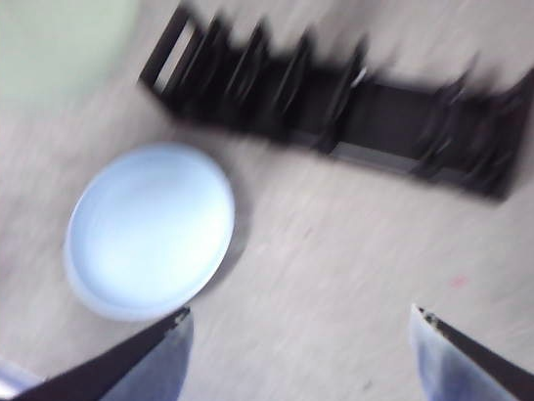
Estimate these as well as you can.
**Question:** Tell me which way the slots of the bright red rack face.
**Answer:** The rack is black, not bright red, and its slots face upward toward the camera.

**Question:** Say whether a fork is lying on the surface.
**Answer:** No, there's no fork in view.

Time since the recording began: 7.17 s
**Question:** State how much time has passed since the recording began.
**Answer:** 7.17 seconds have passed since the recording began.

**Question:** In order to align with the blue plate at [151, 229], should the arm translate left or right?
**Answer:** The side of the gripper that the blue plate at [151, 229] is on is the left.

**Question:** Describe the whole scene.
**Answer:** A black slotted rack sits on a pale greyish surface, with a round light blue dish beside it and part of a pale green round item in the upper left corner. The tips of a gripper reach in from the lower left and lower right. The picture is somewhat blurry.

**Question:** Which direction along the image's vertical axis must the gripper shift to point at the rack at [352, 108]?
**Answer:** Judging by the wrist camera, the tool tip reaches alignment with the rack at [352, 108] by moving up.

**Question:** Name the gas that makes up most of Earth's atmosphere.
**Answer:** Nitrogen

